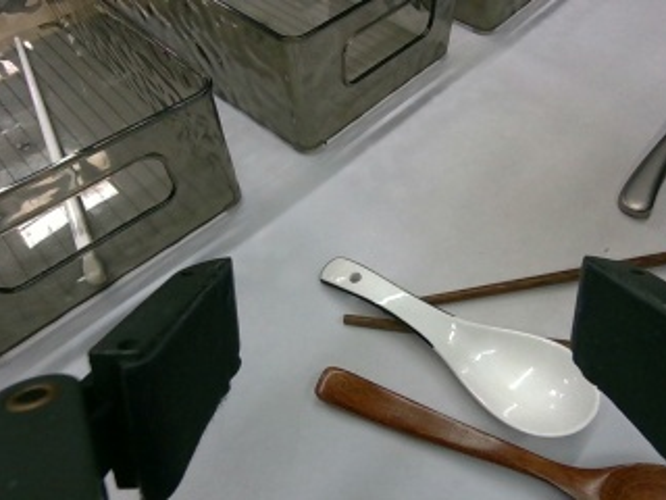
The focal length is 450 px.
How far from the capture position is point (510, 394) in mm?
181

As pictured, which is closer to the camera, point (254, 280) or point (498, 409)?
point (498, 409)

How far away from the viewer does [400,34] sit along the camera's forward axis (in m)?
0.343

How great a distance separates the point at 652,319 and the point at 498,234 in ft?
0.571

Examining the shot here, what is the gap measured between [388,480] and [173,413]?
0.133 metres

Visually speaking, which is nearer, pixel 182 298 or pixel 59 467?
pixel 59 467

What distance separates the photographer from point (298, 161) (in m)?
0.278

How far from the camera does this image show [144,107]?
12.15 inches

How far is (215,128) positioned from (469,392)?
0.167m

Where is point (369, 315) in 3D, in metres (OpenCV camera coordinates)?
(0.018, 0.032, 0.219)

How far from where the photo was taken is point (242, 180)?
271 millimetres

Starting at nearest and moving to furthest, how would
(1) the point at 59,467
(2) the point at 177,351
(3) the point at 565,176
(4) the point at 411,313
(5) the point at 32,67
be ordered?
(1) the point at 59,467, (2) the point at 177,351, (4) the point at 411,313, (3) the point at 565,176, (5) the point at 32,67

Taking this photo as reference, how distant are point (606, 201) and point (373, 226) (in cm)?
13.7

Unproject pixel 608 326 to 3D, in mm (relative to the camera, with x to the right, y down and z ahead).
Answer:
(53, 15, 82)

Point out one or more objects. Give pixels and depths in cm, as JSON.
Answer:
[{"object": "wooden spoon", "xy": [450, 438], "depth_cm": 18.0}, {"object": "white ceramic spoon", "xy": [492, 365], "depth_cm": 19.1}, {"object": "brown chopstick", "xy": [554, 278], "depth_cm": 22.1}]

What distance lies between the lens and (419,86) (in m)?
0.312

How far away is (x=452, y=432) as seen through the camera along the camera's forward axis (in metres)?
0.181

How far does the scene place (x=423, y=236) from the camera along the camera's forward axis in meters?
0.242
